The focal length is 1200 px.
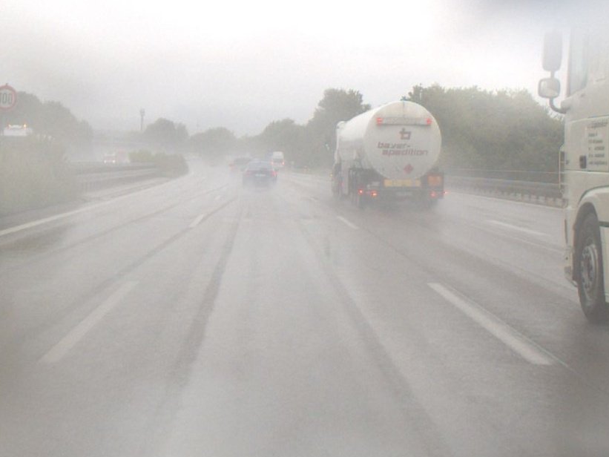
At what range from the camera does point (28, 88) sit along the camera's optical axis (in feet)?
117

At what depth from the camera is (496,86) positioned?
1406 inches

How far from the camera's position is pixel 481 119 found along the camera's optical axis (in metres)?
35.7

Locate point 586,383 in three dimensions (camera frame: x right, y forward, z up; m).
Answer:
(1.96, 8.40, -1.02)

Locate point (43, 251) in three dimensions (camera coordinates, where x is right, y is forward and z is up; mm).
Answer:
(-7797, 35828, -632)

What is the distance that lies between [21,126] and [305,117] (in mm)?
8521

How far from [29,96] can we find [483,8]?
23.1 metres

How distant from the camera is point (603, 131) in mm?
11495

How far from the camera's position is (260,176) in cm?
5907

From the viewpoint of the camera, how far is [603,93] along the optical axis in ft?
37.6

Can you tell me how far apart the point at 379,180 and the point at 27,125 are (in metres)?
10.6

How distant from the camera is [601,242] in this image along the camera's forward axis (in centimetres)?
1149

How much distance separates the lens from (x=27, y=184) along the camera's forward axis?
117ft

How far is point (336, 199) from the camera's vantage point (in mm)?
36079

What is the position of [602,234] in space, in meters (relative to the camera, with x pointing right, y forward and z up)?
(2.84, 11.45, -0.05)
